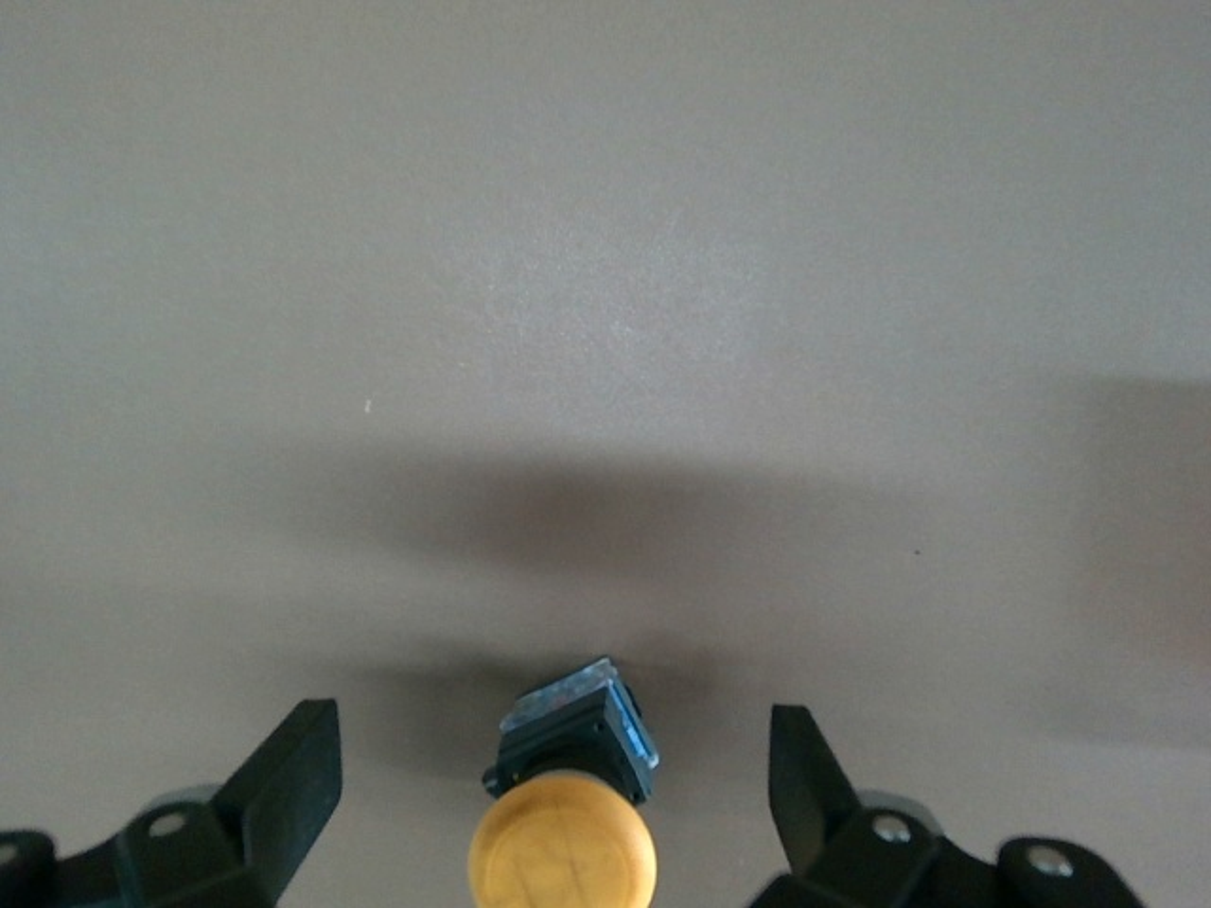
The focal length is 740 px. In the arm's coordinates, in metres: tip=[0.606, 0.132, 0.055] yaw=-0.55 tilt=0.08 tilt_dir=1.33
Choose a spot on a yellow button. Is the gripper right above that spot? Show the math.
Yellow button: pixel (564, 854)
Going straight down, the gripper lands at: (578, 643)
Offset right in the picture ~ 0.002 m
Offset up in the picture ~ -0.018 m
Picture right, in the arm's axes = (cos(yaw), sin(yaw)) = (cos(-0.55), sin(-0.55)) = (0.853, -0.523)
Picture up, in the arm's axes = (-sin(yaw), cos(yaw)) = (0.523, 0.853)
Move = offset right * picture right + offset up * picture up = 0.002 * (0.853, -0.523) + (-0.018) * (0.523, 0.853) = (-0.008, -0.016) m
Goal = tip + move = (0.606, 0.132) + (-0.008, -0.016) = (0.598, 0.116) m
Length of the move = sqrt((-0.008)**2 + (-0.016)**2) = 0.018 m
Lined up (within 0.02 m)? 0.018 < 0.02, so yes
